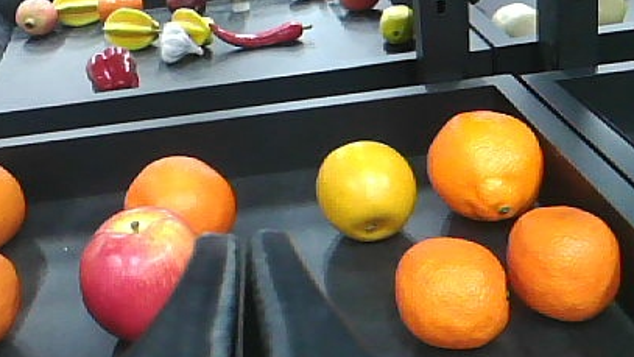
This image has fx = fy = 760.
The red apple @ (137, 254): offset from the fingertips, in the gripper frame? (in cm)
6.9 centimeters left, 22.8 centimeters down, 36.9 centimeters forward
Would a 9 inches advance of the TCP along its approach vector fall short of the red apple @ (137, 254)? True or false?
true
